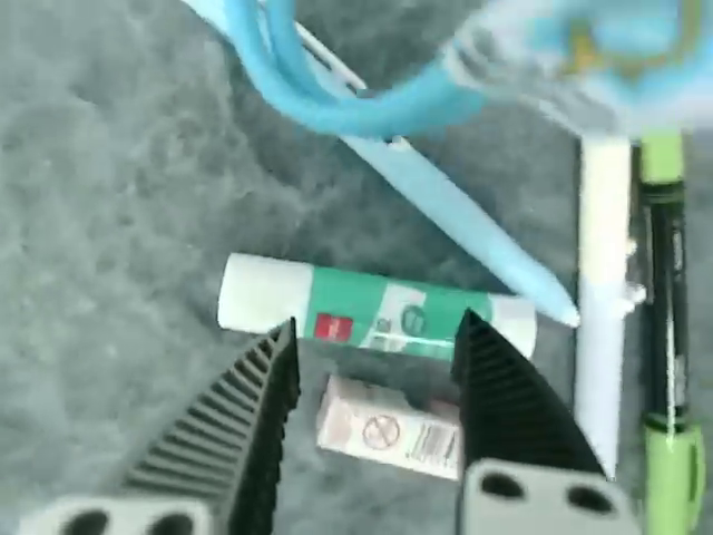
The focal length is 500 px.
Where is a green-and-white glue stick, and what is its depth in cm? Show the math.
Position in the image: (340, 307)
Edges: (220, 289), (534, 334)
Size in pixels = sqrt((534 - 220)**2 + (334 - 289)**2) = 317 px
True size ~ 8.3 cm
Distance = focal length * true size / size in pixels = 500 * 8.3 / 317 = 13.1 cm
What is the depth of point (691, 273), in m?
0.148
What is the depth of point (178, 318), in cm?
13.9
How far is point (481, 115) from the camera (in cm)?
13.7
